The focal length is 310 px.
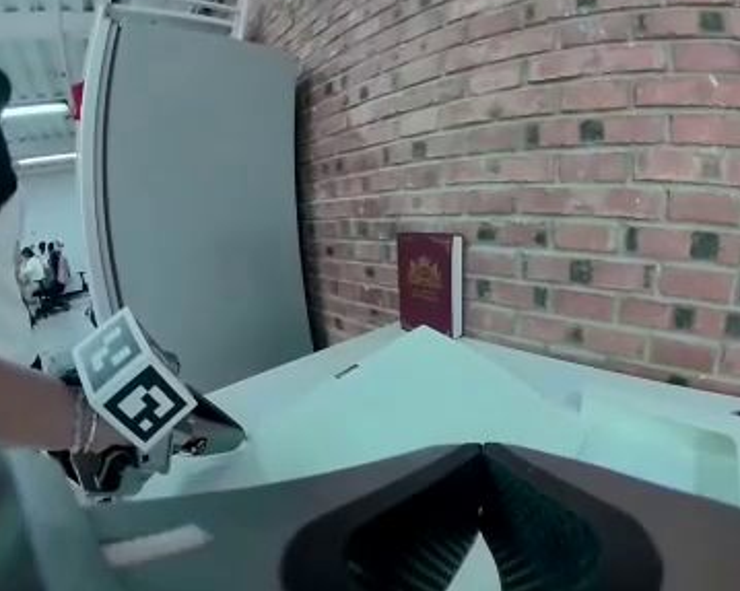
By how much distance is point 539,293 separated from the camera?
49.5 cm

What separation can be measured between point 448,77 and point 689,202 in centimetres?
50.9

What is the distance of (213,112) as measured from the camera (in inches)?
29.09

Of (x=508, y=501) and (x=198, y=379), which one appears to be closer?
(x=508, y=501)

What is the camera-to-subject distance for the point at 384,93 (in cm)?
68.3

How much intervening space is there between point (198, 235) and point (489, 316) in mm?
719

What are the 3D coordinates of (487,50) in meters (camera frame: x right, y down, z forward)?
(0.184, -0.463, 0.462)

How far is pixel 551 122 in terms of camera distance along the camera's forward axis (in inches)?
16.10

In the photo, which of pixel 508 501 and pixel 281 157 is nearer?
pixel 508 501

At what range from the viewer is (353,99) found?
0.770m

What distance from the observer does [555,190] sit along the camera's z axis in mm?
431

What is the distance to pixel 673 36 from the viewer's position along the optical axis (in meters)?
0.222

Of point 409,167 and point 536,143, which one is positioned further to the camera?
point 409,167

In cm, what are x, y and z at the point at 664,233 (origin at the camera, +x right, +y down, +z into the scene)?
(41.5, -9.4, 30.9)

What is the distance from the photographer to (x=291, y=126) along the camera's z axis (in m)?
0.886

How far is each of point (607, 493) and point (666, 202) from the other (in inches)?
18.71

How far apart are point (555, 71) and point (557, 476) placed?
22.80 inches

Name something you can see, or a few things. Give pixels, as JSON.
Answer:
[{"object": "pale green folder", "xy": [427, 381]}]
